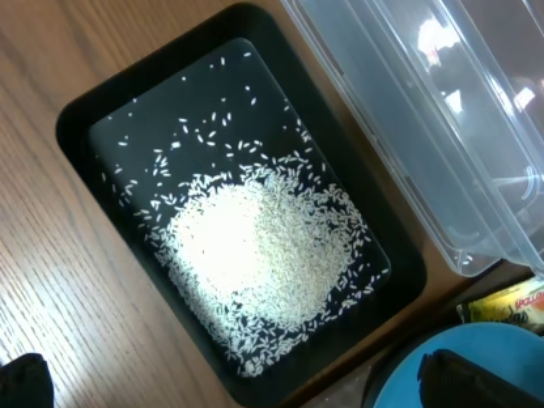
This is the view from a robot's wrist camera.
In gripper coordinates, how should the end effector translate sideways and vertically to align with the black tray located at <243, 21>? Go 0.8 cm to the right and 6.9 cm up.
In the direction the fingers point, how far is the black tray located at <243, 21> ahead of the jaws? Close to 31.1 cm.
